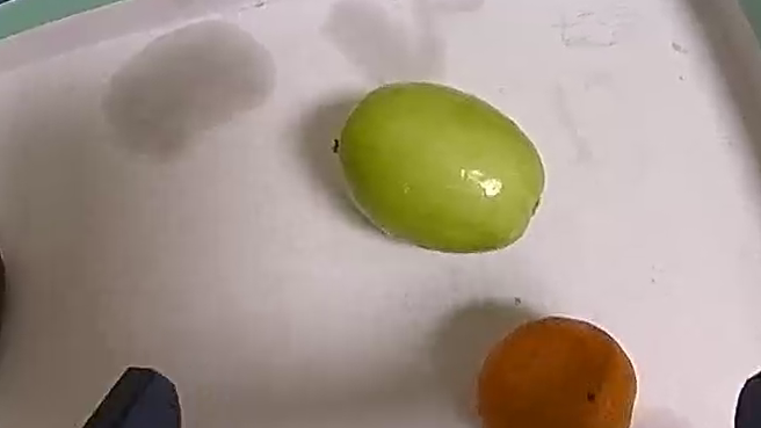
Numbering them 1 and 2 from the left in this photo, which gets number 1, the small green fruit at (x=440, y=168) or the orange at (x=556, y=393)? the small green fruit
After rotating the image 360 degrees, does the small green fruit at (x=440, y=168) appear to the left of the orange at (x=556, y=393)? yes
